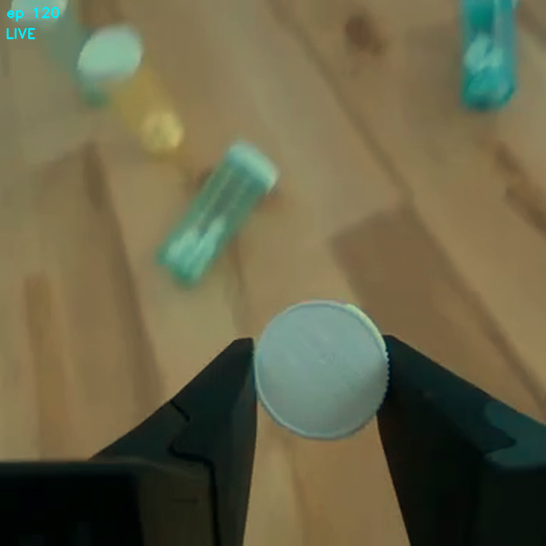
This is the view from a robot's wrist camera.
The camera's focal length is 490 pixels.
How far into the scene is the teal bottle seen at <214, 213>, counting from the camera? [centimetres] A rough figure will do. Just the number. 22
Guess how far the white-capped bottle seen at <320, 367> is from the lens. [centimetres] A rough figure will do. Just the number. 9
